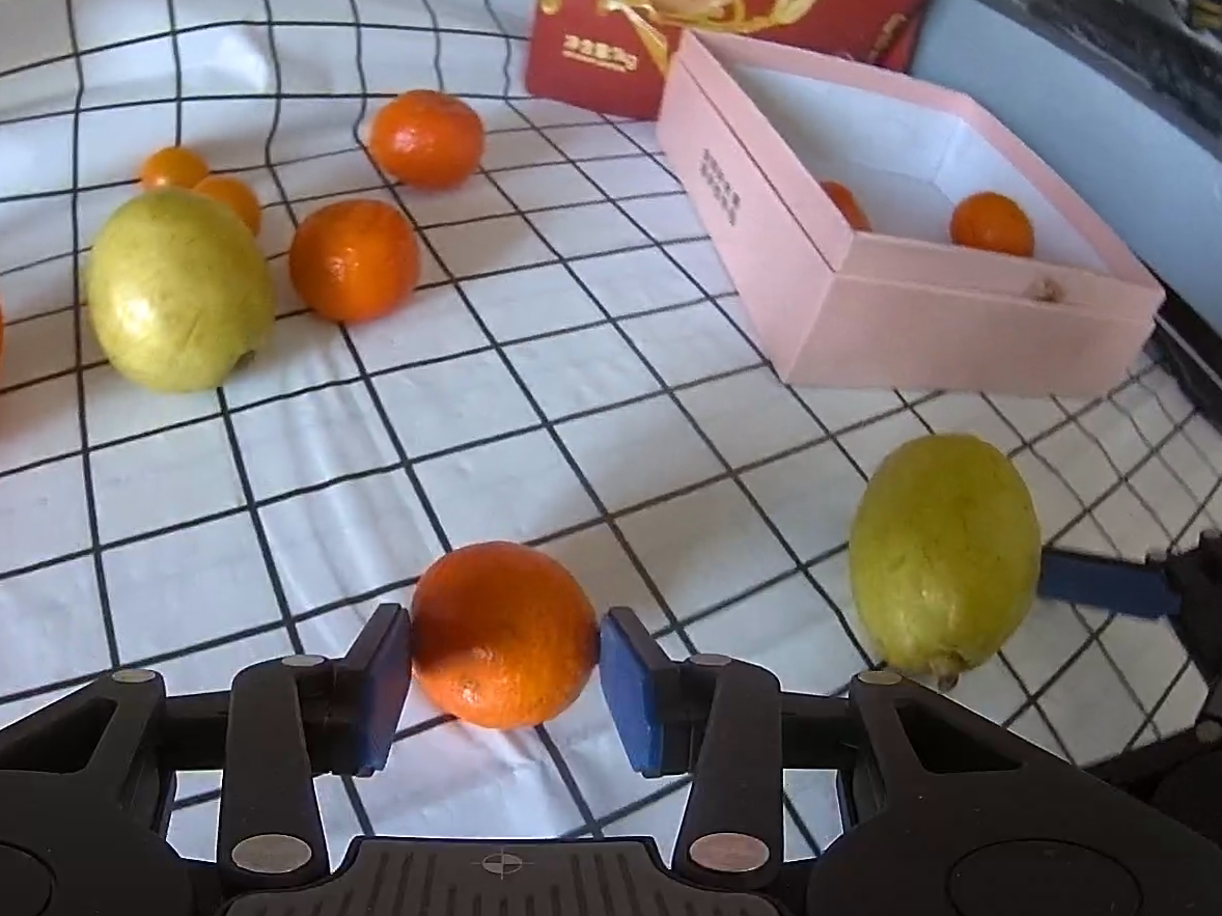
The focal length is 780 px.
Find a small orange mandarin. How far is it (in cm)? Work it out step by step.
Position in the image: (505, 634)
Endpoints: (504, 542), (504, 730)
Apparent span = 730 - 542 = 188 px
Real span ≈ 3.5 cm
Distance from the camera = focal length * real span / apparent span = 780 * 3.5 / 188 = 14.5 cm
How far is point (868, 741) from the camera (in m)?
0.08
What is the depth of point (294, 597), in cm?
19.7
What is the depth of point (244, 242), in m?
0.22
